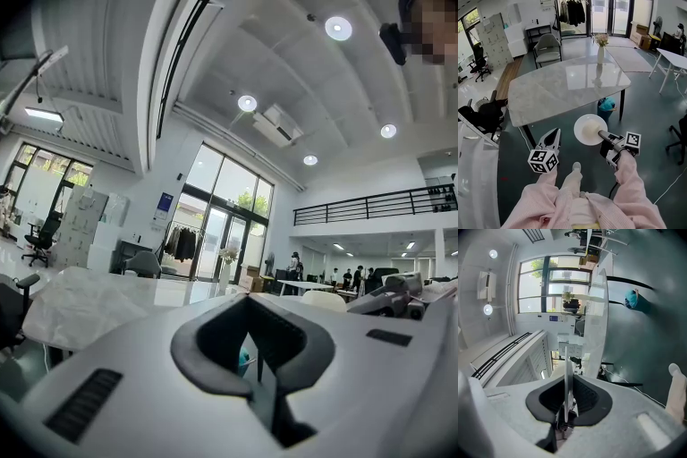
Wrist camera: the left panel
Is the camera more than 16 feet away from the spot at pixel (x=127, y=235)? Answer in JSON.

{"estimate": false}

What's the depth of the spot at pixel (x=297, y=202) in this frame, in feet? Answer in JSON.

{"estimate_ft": 18.8}

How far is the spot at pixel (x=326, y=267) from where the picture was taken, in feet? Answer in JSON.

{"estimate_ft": 21.0}

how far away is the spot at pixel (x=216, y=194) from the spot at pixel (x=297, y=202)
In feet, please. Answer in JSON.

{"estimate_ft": 12.4}

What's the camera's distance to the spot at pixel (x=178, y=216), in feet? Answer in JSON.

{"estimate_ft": 12.5}

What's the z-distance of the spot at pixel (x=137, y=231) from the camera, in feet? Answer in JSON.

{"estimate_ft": 10.0}

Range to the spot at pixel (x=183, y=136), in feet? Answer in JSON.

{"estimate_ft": 12.2}

